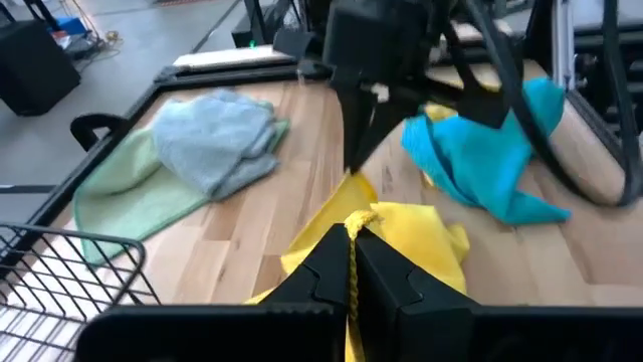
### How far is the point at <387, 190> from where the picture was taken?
40.5 centimeters.

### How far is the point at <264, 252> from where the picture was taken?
36.5 centimeters.

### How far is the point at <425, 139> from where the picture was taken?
38.9 centimeters.

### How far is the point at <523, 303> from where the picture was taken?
28.5 centimeters.

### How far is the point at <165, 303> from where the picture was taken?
34.2 centimeters.

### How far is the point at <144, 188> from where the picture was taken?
46.9 centimeters.

